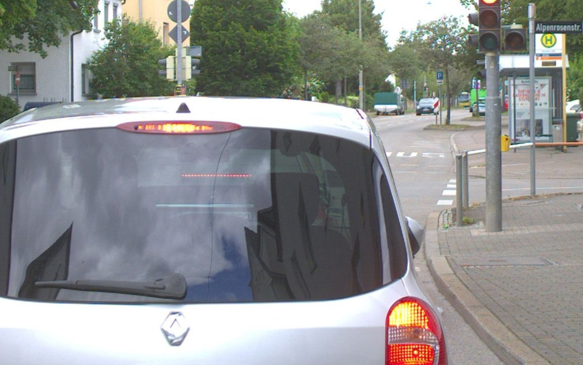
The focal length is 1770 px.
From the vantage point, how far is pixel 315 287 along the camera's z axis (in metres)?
4.81

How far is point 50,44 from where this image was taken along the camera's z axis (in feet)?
225

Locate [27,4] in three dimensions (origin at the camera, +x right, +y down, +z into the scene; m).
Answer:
(-10.00, -6.68, 66.67)

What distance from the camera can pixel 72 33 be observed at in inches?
2703

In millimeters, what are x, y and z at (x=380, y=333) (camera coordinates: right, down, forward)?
(245, 411, 4857)

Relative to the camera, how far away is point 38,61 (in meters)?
78.8

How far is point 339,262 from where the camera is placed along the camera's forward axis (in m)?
4.92

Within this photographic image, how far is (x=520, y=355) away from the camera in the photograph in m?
10.7

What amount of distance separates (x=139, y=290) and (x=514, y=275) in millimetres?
11076

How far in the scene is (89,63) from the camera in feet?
259

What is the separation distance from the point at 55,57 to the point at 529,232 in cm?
5912

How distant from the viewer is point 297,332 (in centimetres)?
475

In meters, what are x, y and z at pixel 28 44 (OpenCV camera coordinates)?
(-10.84, -5.64, 72.52)

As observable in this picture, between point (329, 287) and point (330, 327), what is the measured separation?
0.11 m

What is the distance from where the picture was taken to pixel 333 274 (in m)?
4.93
